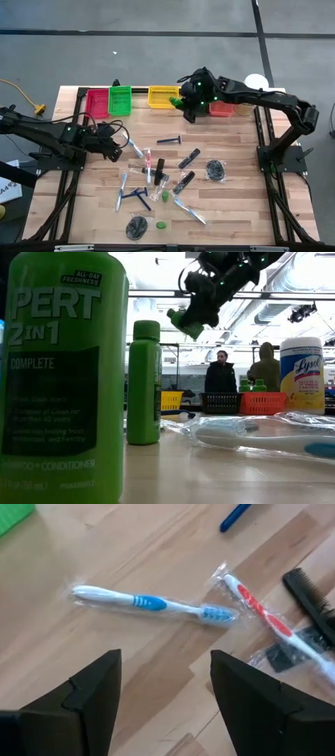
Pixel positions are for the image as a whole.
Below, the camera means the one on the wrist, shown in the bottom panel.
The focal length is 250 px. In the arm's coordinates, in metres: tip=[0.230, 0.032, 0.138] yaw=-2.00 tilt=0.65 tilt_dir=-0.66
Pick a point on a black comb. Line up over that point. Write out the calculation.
Black comb: at (324, 618)
Where the gripper would land: (129, 679)
Offset right in the image ≈ 0.203 m
Offset up in the image ≈ 0.062 m
Image right, in the arm's axes = (cos(yaw), sin(yaw)) = (cos(-2.00), sin(-2.00)) = (-0.416, -0.909)
Image up, in the arm's axes = (-sin(yaw), cos(yaw)) = (0.909, -0.416)
Move = offset right * image right + offset up * image up = 0.203 * (-0.416, -0.909) + 0.062 * (0.909, -0.416) = (-0.028, -0.210) m
Goal = tip + move = (0.230, 0.032) + (-0.028, -0.210) = (0.202, -0.178) m
Distance to move = sqrt((-0.028)^2 + (-0.210)^2) = 0.212 m
Lined up before moving (within 0.02 m)? 0.212 >= 0.02, so no
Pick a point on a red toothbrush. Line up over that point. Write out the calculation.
Red toothbrush: at (266, 618)
Where the gripper would land: (129, 679)
Offset right in the image ≈ 0.138 m
Offset up in the image ≈ 0.060 m
Image right, in the arm's axes = (cos(yaw), sin(yaw)) = (cos(-2.00), sin(-2.00)) = (-0.416, -0.909)
Image up, in the arm's axes = (-sin(yaw), cos(yaw)) = (0.909, -0.416)
Move = offset right * image right + offset up * image up = 0.138 * (-0.416, -0.909) + 0.060 * (0.909, -0.416) = (-0.003, -0.150) m
Goal = tip + move = (0.230, 0.032) + (-0.003, -0.150) = (0.227, -0.118) m
Distance to move = sqrt((-0.003)^2 + (-0.150)^2) = 0.150 m
Lined up before moving (within 0.02 m)? 0.150 >= 0.02, so no
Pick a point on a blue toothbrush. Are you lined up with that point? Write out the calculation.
Blue toothbrush: at (152, 603)
Where the gripper would land: (129, 679)
Offset right in the image ≈ 0.020 m
Offset up in the image ≈ 0.071 m
Image right, in the arm's axes = (cos(yaw), sin(yaw)) = (cos(-2.00), sin(-2.00)) = (-0.416, -0.909)
Image up, in the arm's axes = (-sin(yaw), cos(yaw)) = (0.909, -0.416)
Move = offset right * image right + offset up * image up = 0.020 * (-0.416, -0.909) + 0.071 * (0.909, -0.416) = (0.056, -0.048) m
Goal = tip + move = (0.230, 0.032) + (0.056, -0.048) = (0.286, -0.016) m
Distance to move = sqrt(0.056^2 + (-0.048)^2) = 0.074 m
Lined up (within 0.02 m)? 0.074 >= 0.02, so no
